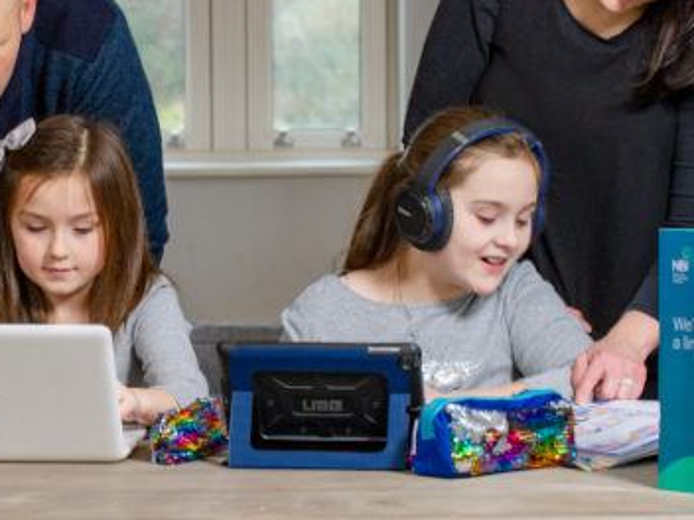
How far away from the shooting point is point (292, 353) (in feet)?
6.80

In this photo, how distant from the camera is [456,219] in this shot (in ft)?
8.13

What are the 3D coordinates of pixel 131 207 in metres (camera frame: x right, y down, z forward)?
(-0.26, -0.06, 2.48)

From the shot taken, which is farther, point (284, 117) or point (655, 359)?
point (284, 117)

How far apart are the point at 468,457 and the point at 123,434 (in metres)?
0.36

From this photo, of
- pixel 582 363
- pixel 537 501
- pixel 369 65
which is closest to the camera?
pixel 537 501

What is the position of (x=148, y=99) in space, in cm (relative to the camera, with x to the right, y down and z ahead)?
(-26, -21, 272)

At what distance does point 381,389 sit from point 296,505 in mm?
207

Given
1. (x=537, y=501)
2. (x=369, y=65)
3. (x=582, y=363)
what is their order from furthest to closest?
(x=369, y=65)
(x=582, y=363)
(x=537, y=501)

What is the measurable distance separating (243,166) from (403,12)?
0.63 metres

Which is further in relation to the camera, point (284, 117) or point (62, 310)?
point (284, 117)

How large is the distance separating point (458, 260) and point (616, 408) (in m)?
0.33

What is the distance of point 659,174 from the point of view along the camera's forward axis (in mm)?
2721

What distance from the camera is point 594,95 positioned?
8.81 ft

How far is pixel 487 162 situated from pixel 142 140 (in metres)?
0.48

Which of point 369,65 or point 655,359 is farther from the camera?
point 369,65

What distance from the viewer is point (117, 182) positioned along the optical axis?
2.46 meters

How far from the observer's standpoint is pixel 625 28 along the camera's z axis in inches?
105

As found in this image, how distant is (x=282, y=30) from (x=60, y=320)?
383 centimetres

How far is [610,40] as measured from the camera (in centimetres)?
268

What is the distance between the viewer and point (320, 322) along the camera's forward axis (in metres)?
2.54

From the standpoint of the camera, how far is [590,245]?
2.77m

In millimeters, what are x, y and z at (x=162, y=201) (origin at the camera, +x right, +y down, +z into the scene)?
(-242, -76, 2753)
